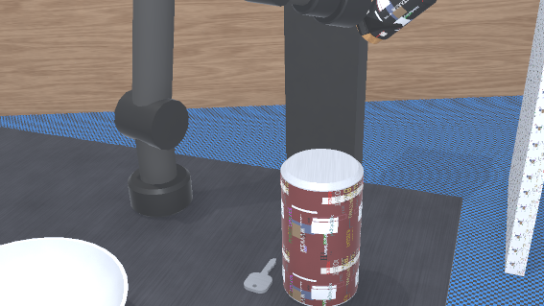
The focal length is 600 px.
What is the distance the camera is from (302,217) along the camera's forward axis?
472 mm

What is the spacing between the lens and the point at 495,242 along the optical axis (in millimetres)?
2163

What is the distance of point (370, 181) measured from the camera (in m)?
2.558

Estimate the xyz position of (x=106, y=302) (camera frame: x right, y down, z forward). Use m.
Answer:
(-0.137, 0.124, 0.492)

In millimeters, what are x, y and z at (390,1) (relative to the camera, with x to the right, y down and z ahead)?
(187, -241, 966)

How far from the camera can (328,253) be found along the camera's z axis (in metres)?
0.483

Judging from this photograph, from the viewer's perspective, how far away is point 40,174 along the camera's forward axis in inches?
28.96

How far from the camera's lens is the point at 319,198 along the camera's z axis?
0.459m

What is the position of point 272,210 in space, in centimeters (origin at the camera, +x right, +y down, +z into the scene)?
(0.1, 6.2, 65.0)

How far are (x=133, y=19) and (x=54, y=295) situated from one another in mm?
268

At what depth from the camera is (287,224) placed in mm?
490

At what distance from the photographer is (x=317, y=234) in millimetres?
475

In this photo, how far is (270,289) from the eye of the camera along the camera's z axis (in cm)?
53.6
